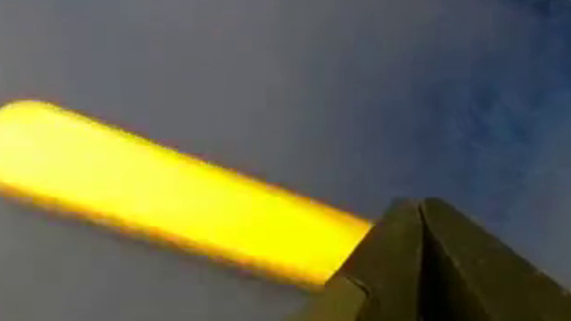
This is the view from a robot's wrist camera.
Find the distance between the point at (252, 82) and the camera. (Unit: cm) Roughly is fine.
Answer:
The depth of the point at (252, 82) is 15 centimetres.
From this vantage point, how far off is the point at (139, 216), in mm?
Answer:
The camera is separated from the point at (139, 216) by 130 millimetres.
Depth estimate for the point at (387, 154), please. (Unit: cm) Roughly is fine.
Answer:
The point at (387, 154) is at a depth of 13 centimetres.
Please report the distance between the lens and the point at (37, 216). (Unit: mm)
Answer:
The z-distance from the camera to the point at (37, 216) is 137 millimetres.
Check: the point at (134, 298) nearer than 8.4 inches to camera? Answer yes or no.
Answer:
Yes
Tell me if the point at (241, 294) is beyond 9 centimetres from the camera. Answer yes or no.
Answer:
Yes
